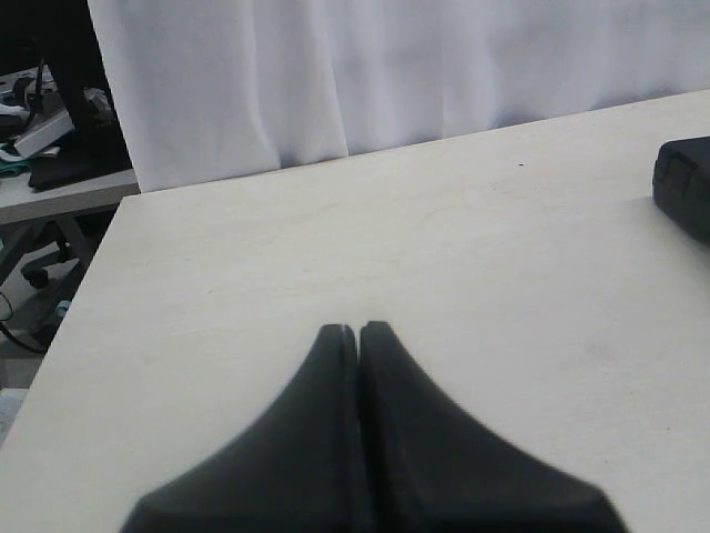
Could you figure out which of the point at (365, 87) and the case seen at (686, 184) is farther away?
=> the point at (365, 87)
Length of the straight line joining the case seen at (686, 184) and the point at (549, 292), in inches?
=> around 5.7 in
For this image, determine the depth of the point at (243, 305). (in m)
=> around 0.459 m
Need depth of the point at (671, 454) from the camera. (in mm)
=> around 298 mm
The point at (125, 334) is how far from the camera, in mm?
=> around 449 mm
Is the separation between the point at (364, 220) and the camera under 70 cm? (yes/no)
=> yes
